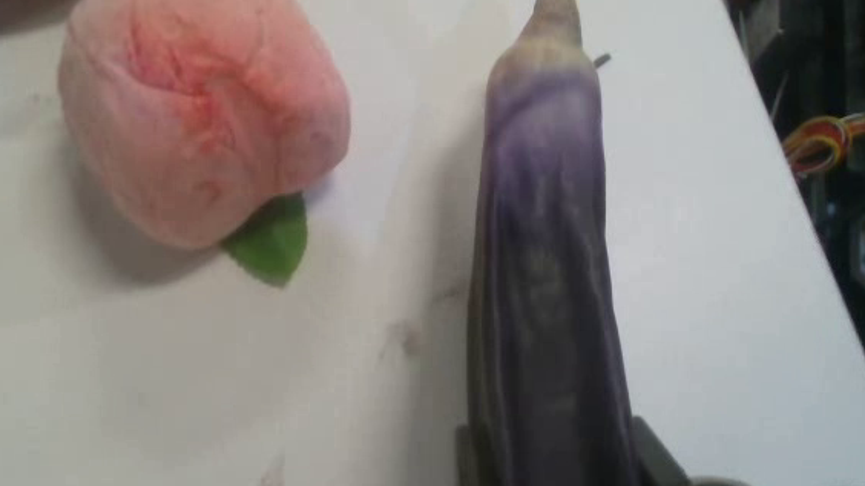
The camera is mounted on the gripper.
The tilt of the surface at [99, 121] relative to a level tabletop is 65 deg.
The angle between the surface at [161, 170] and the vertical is 26 deg.
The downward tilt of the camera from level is 69 deg.
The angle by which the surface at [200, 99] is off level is 38 deg.
